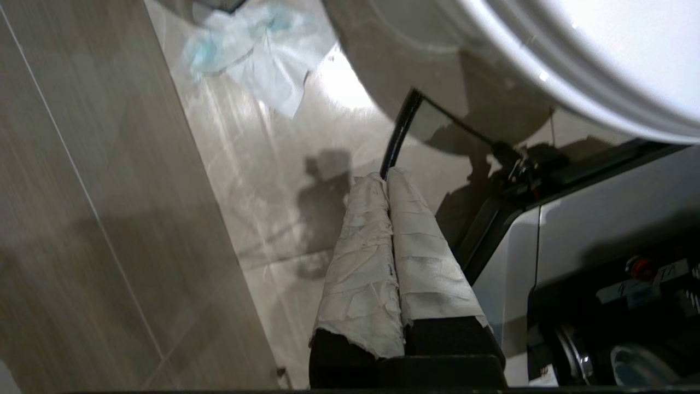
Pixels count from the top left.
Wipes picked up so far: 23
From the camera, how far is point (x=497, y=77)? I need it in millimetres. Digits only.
602
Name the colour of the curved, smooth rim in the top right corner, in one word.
White
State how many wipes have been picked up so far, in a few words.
23 wipes
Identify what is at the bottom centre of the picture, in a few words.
gripper fingers wrapped in tape
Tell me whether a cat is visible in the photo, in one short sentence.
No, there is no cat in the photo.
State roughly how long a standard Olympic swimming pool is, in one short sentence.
A standard Olympic swimming pool is 50 metres long.
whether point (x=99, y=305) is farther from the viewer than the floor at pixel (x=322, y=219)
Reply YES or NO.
NO.
